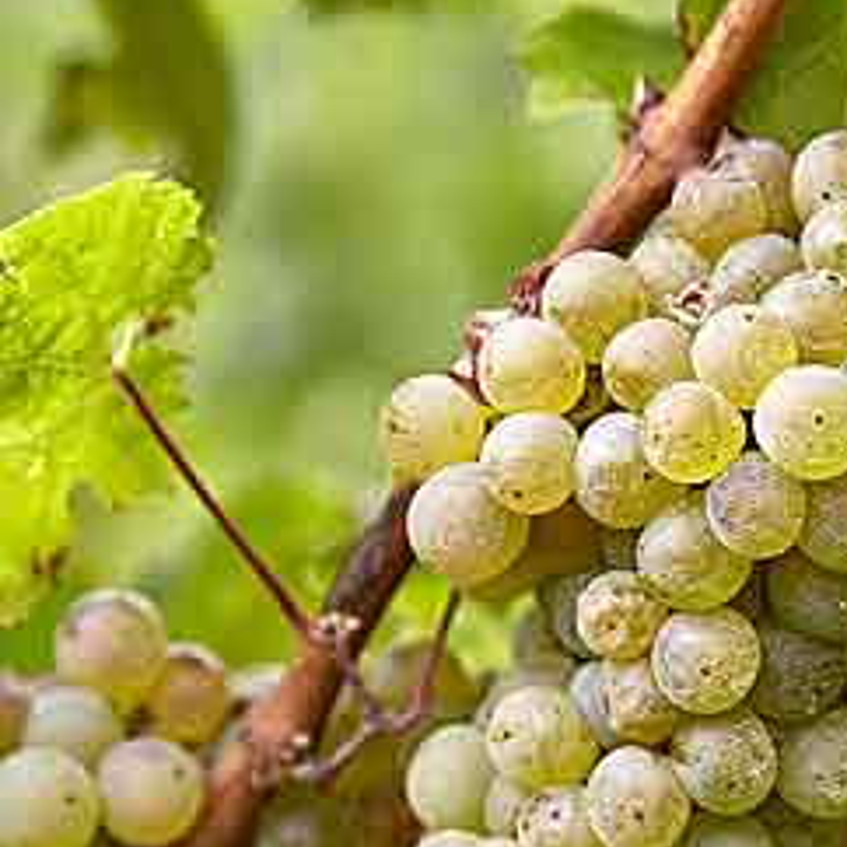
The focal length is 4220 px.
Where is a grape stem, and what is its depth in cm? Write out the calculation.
Pixel: (215, 505)
Edges: (113, 365), (309, 635)
Apparent size = sqrt((309 - 113)**2 + (635 - 365)**2) = 334 px
Physical size ~ 4.3 cm
Depth = focal length * physical size / apparent size = 4220 * 4.3 / 334 = 54.3 cm
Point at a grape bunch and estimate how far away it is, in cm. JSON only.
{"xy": [687, 568], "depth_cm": 49.2}
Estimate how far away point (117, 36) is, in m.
0.80
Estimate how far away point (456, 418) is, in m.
0.51
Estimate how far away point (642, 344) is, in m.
0.49
